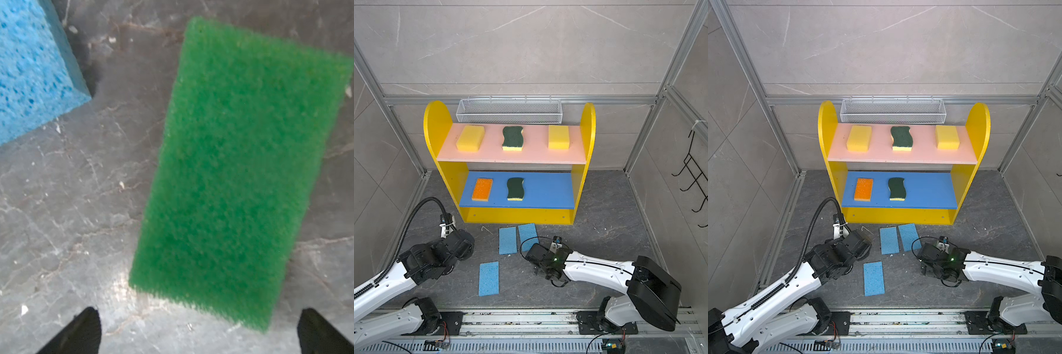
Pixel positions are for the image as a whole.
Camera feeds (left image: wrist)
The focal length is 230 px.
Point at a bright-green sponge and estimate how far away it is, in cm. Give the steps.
Location: (241, 170)
Endpoints: (161, 146), (310, 195)
Size in the image = sqrt((310 - 161)^2 + (195 - 146)^2) = 157 px
Physical size: about 6.7 cm
Distance = focal length * physical size / size in the image = 230 * 6.7 / 157 = 9.8 cm
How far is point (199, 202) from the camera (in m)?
0.102
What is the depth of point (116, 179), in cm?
12.4
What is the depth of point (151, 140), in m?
0.120
